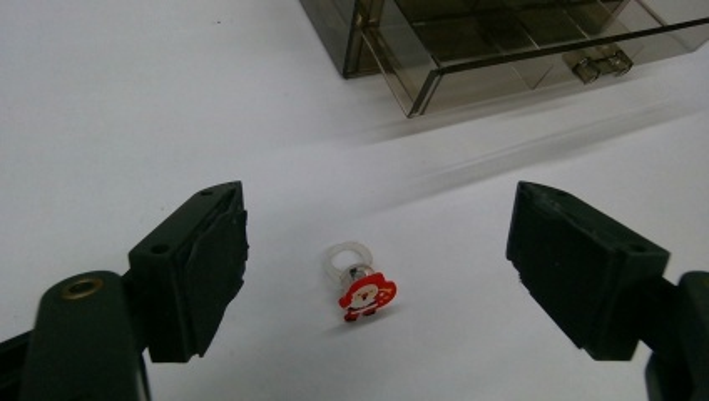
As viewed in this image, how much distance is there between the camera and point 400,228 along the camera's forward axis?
0.181m

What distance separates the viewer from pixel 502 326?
0.164 m

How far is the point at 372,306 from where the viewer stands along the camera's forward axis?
0.500ft

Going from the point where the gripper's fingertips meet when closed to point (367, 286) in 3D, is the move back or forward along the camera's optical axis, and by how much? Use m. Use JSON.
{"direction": "forward", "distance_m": 0.029}

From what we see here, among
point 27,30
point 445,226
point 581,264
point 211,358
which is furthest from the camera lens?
point 27,30

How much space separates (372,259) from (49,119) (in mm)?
175

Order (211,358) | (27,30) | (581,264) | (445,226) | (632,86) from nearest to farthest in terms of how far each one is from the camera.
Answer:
(581,264)
(211,358)
(445,226)
(27,30)
(632,86)

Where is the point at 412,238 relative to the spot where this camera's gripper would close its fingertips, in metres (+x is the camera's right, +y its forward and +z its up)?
(0.018, 0.067, -0.016)

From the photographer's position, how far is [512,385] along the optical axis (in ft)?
0.497

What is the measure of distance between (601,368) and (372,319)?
0.106 m

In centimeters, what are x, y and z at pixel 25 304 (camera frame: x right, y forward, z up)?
(-12.6, 13.8, -4.0)

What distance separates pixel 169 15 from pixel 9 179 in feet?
0.446

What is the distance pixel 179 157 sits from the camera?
0.181 meters

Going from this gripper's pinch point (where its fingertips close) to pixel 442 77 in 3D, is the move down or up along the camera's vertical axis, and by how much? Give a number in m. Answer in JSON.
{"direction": "up", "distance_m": 0.054}

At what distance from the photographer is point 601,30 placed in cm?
26.7

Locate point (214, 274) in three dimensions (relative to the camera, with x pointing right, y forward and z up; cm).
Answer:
(-3.1, 8.1, -1.7)

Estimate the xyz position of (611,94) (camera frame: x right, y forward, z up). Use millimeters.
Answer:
(189, 265, 79)

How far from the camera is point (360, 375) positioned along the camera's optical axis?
144 mm

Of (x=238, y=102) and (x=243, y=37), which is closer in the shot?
(x=238, y=102)

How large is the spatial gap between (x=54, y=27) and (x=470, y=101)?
0.800 feet

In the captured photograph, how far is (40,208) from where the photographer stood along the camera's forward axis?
0.158 meters

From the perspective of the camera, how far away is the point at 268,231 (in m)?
0.169

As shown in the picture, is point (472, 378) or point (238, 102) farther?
point (238, 102)

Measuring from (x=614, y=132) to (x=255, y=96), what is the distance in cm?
23.7

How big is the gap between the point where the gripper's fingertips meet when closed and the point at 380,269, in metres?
0.064

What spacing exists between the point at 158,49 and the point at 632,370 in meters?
0.302

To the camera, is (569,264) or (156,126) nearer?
(569,264)
